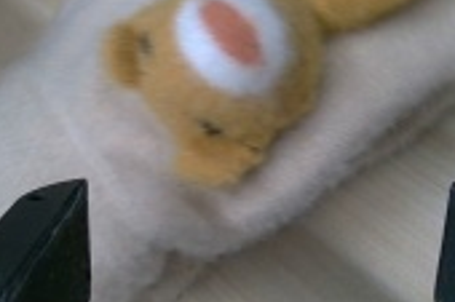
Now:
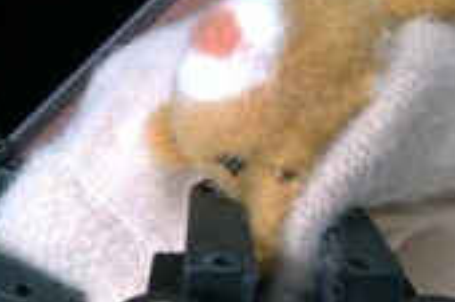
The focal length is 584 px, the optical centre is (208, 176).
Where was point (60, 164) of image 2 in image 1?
moved
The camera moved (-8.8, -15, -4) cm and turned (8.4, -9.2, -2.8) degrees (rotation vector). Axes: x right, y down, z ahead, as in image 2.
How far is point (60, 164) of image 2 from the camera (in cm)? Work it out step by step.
In image 1: it moved, so can't triangulate
Depth by eye: about 12.0 cm
